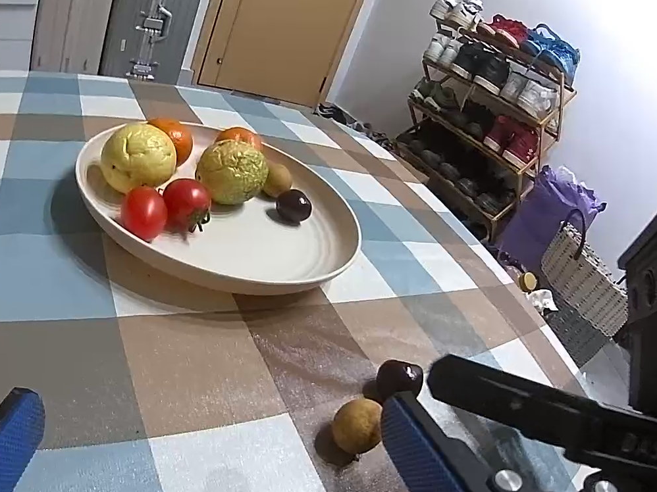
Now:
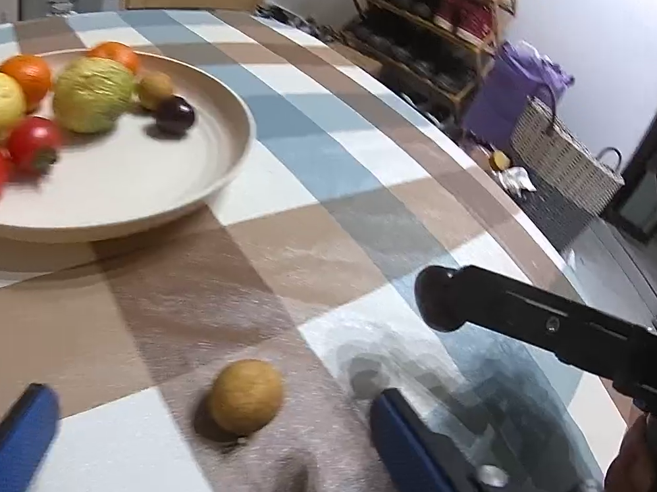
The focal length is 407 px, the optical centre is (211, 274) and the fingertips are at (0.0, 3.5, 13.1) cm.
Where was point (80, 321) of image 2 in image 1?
[226, 354]
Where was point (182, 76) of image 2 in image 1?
[295, 172]
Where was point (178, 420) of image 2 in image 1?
[305, 442]
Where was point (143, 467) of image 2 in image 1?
[280, 472]
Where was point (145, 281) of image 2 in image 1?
[276, 334]
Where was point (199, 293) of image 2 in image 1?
[317, 350]
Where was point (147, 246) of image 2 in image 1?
[276, 307]
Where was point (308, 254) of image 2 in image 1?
[391, 336]
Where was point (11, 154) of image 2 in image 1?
[167, 205]
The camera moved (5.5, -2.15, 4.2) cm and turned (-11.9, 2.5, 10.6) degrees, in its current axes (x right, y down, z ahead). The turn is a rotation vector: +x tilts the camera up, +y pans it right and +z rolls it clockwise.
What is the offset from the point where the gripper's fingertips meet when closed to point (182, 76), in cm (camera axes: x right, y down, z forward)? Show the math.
Same point in image 1: (295, 172)
Lens distortion: too large to triangulate
Depth ≈ 26.5 cm
Right of the camera ≈ -2.1 cm
Down from the camera ≈ -14.1 cm
Offset = (right, down, depth) - fingertips = (-2.1, -14.1, 26.5) - (0.0, 3.5, 13.1) = (-2.1, -17.6, 13.4) cm
Between the fingers? no
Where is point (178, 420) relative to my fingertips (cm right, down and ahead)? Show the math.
Same point in image 1: (305, 442)
Lens distortion: too large to triangulate
Depth ≈ 13.6 cm
Right of the camera ≈ -1.2 cm
Down from the camera ≈ 5.1 cm
Offset = (right, down, depth) - fingertips = (-1.2, 5.1, 13.6) - (0.0, 3.5, 13.1) = (-1.2, 1.6, 0.5) cm
Between the fingers? maybe
